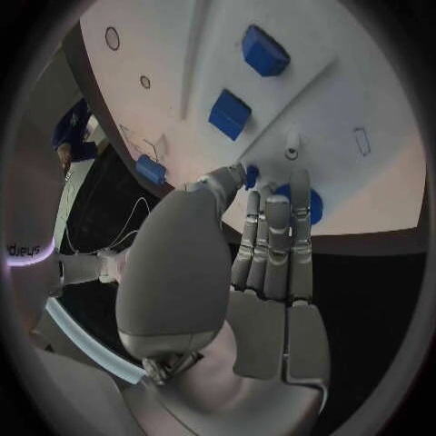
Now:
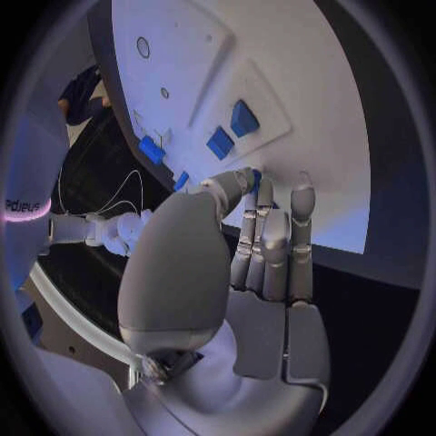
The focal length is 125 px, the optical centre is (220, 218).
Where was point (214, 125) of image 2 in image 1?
[216, 91]
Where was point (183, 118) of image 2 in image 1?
[172, 106]
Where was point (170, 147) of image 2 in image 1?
[168, 159]
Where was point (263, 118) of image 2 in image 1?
[293, 44]
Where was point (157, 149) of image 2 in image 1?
[155, 165]
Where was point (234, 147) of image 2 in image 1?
[251, 117]
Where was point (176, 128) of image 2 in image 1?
[169, 127]
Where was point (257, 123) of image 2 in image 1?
[285, 54]
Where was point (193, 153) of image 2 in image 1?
[195, 154]
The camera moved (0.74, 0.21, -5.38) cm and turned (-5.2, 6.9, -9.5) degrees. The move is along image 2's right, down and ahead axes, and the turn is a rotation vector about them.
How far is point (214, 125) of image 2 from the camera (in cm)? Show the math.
In image 1: (216, 91)
Lens distortion: too large to triangulate
Depth ≈ 11.9 cm
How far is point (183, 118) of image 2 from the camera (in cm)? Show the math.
In image 1: (172, 106)
Lens distortion: too large to triangulate
Depth ≈ 13.4 cm
